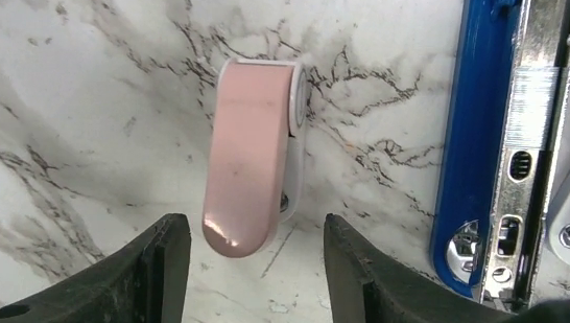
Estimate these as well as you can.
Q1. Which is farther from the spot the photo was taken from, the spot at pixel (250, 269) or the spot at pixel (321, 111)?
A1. The spot at pixel (250, 269)

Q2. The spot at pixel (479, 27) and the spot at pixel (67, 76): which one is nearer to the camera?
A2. The spot at pixel (479, 27)

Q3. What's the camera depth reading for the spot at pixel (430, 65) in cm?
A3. Approximately 16.1 cm

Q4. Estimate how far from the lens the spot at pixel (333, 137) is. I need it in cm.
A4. Approximately 17.5 cm

